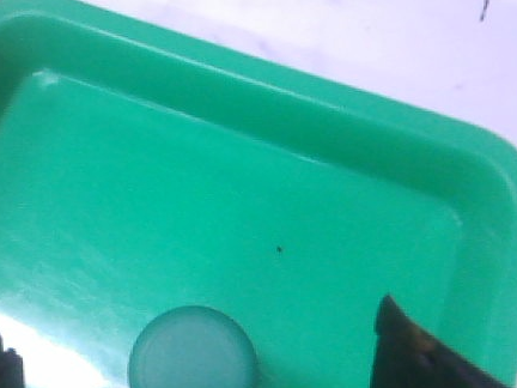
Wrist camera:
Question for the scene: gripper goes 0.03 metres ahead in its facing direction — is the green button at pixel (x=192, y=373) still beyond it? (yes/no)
yes

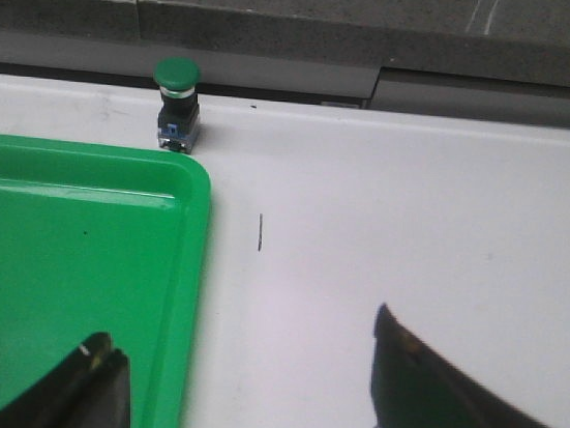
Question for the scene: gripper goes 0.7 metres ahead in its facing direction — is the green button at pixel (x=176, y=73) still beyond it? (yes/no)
no

